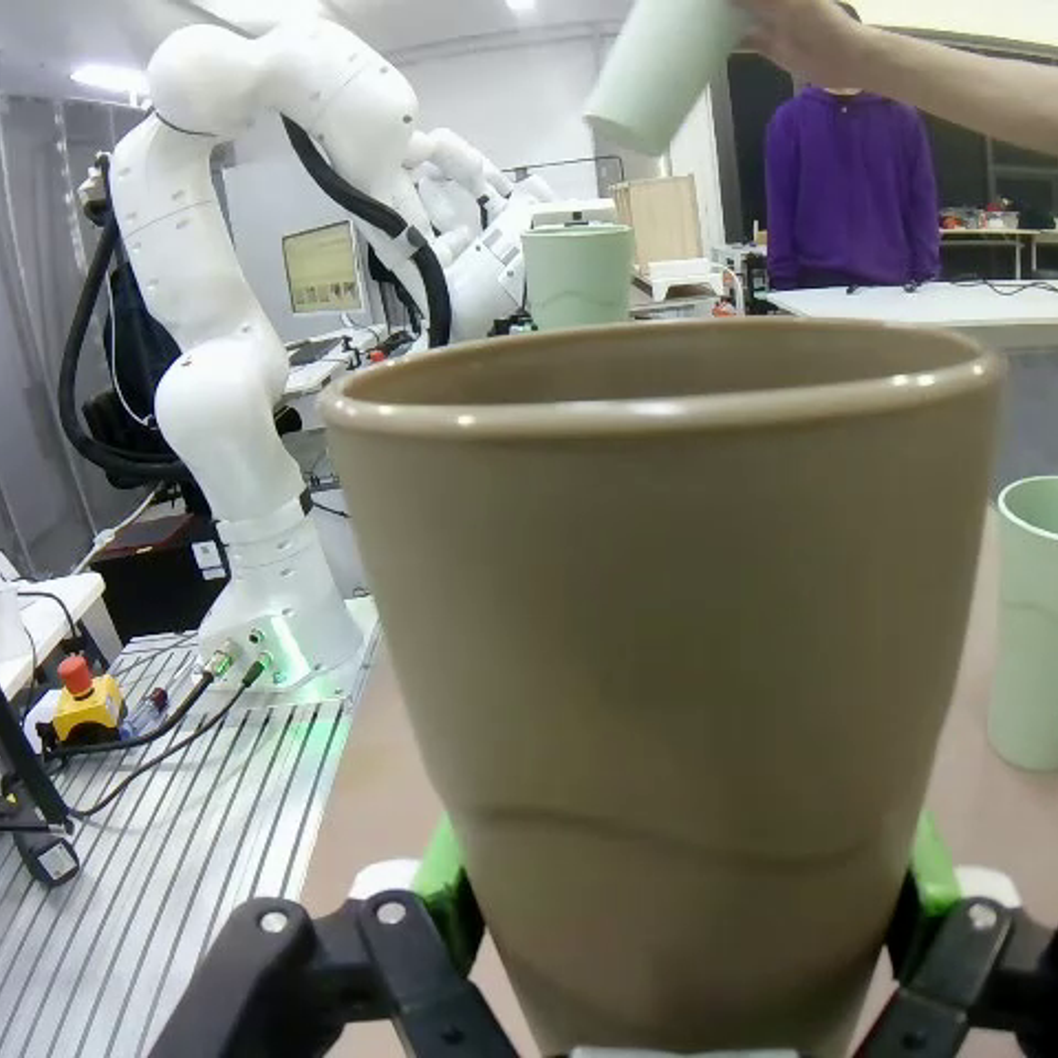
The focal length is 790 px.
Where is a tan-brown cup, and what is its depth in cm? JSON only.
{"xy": [671, 552], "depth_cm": 6.4}
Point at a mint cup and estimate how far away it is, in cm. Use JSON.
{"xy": [1043, 633], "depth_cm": 37.7}
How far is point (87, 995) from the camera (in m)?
0.460
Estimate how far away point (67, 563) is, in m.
3.861
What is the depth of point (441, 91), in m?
5.026
